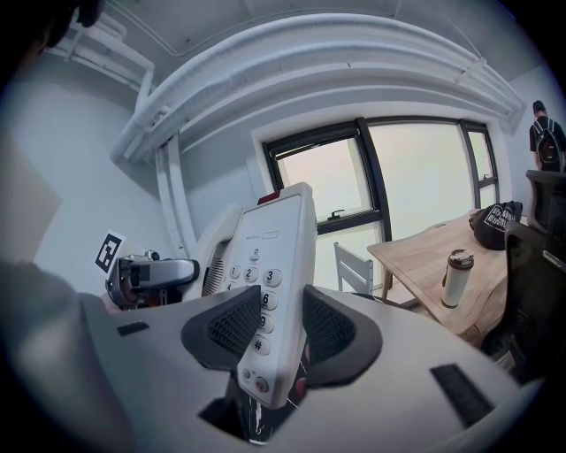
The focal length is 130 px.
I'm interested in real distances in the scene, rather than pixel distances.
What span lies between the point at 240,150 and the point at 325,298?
1.094 meters

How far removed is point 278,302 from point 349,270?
76.6cm

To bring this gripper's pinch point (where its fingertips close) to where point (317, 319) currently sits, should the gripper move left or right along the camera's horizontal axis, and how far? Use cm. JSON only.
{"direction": "right", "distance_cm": 3.3}

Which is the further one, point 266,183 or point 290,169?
point 290,169

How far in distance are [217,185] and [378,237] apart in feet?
5.091

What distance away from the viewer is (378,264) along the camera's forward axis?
1234 mm

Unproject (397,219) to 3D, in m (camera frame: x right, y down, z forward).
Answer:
(1.111, -0.041, 1.067)

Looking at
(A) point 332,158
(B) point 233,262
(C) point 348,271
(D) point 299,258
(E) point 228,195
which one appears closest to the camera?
(D) point 299,258

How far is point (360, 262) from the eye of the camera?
590mm

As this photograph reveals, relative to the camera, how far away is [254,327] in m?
0.098

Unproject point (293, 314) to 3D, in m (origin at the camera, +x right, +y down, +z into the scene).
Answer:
(0.008, 0.075, 0.099)

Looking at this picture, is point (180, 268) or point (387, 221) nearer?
point (180, 268)

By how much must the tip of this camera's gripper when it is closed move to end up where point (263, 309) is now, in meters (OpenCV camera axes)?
(-0.011, 0.023, 0.001)

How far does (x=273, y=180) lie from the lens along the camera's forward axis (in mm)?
1177

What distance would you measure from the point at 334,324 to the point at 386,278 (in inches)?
39.43

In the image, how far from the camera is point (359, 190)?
1143 mm

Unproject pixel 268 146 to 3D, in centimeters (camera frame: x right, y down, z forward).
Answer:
(-13.7, -72.6, 114.6)

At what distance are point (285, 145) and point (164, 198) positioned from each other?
1.148 m

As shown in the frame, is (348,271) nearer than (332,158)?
Yes

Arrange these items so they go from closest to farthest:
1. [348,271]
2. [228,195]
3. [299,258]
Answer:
[299,258]
[348,271]
[228,195]

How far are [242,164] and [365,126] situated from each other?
1125 mm

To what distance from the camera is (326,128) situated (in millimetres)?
1034

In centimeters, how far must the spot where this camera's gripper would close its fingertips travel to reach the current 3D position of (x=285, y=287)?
0.9

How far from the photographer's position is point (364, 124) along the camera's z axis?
927 mm

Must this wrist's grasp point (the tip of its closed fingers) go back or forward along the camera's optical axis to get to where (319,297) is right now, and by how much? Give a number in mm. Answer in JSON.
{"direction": "back", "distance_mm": 18}

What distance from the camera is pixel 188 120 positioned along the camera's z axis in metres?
0.691

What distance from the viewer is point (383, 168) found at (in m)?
1.031
